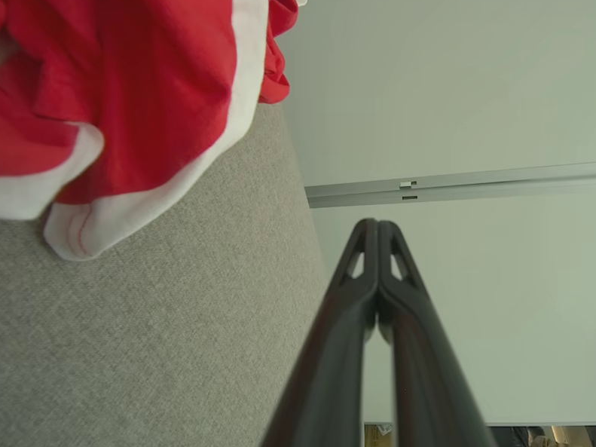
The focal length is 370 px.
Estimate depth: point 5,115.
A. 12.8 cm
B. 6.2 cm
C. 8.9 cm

C.

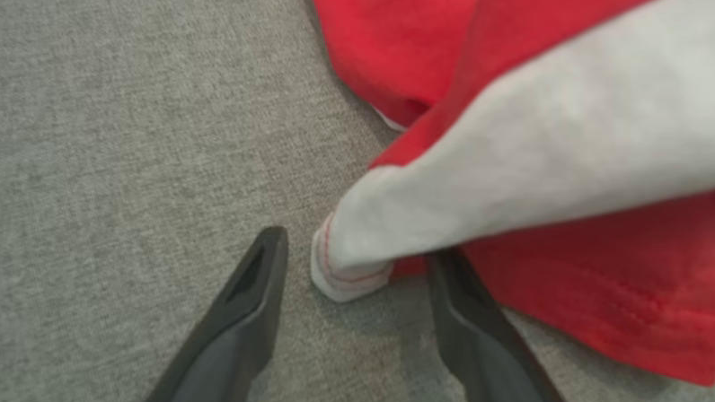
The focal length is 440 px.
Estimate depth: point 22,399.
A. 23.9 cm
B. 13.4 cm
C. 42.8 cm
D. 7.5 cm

D.

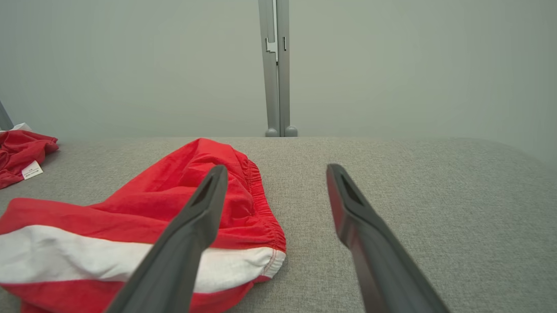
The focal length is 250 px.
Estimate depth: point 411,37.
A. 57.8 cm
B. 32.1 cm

A.

